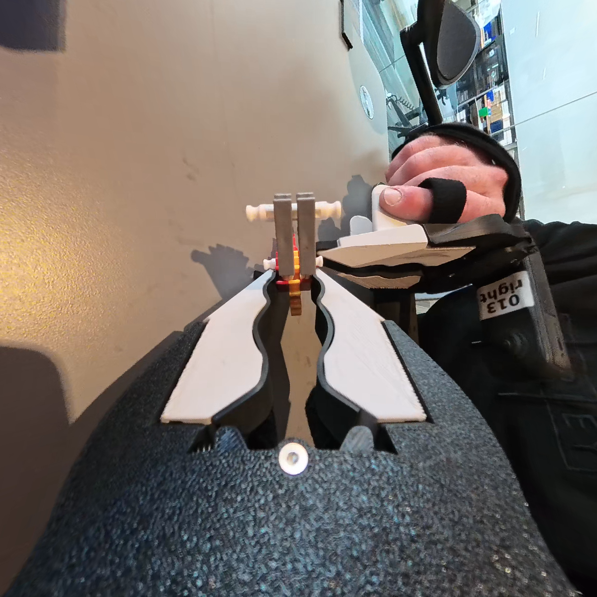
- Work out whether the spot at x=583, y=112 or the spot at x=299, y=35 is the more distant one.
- Of the spot at x=583, y=112 and the spot at x=299, y=35, the one sitting further away is the spot at x=583, y=112.
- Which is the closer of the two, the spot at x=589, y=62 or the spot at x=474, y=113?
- In the comparison between the spot at x=589, y=62 and the spot at x=474, y=113, the closer to the camera is the spot at x=589, y=62.
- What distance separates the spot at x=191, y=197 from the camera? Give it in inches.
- The z-distance from the camera to the spot at x=191, y=197 is 4.7 inches.
